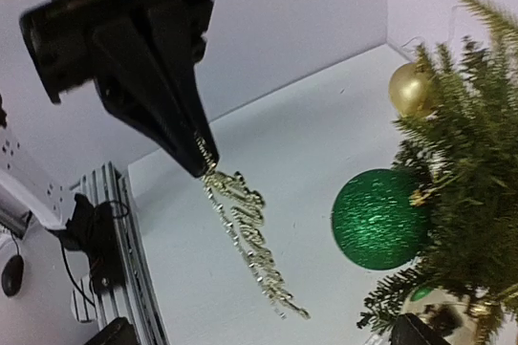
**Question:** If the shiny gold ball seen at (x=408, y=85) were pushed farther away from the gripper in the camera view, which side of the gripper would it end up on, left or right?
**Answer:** right

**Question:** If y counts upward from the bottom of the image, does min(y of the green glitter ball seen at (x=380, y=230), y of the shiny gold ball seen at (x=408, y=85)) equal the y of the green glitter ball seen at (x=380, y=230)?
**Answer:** yes

